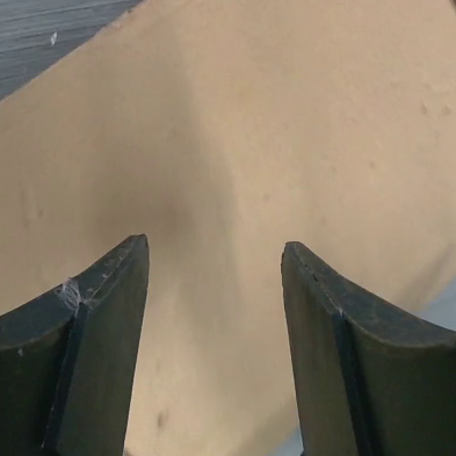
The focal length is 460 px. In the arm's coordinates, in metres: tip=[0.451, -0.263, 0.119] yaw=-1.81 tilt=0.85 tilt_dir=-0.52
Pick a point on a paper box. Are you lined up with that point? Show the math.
Paper box: at (308, 91)
Spot straight below the gripper: (177, 222)
Offset right in the picture ≈ 0.061 m
Offset up in the picture ≈ 0.059 m
Picture right, in the arm's axes = (cos(yaw), sin(yaw)) = (cos(-1.81), sin(-1.81)) = (-0.237, -0.972)
Picture up, in the arm's axes = (-sin(yaw), cos(yaw)) = (0.972, -0.237)
Move = offset right · picture right + offset up · picture up = 0.061 · (-0.237, -0.972) + 0.059 · (0.972, -0.237) = (0.043, -0.073) m
Goal = tip + move = (0.451, -0.263) + (0.043, -0.073) = (0.494, -0.336) m
Length of the move = √(0.043² + (-0.073)²) = 0.085 m
Lined up (within 0.02 m)? 0.085 ≥ 0.02, so no
